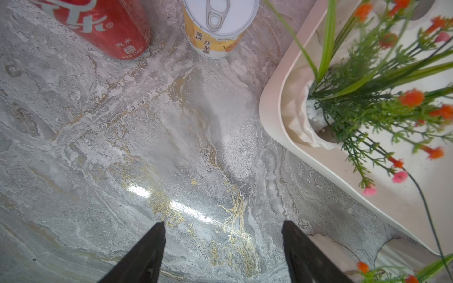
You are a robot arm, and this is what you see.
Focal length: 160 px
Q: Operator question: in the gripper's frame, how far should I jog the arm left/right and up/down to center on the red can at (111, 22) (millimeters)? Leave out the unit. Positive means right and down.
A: [-87, -108]
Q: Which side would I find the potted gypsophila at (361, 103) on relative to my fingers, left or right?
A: right
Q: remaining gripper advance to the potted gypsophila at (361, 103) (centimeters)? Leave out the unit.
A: 5.6
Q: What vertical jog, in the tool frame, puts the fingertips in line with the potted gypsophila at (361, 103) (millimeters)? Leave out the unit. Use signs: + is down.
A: -56
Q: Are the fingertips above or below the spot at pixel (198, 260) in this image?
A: above
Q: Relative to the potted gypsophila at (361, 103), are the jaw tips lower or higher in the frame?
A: lower
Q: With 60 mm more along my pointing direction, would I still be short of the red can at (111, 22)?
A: yes
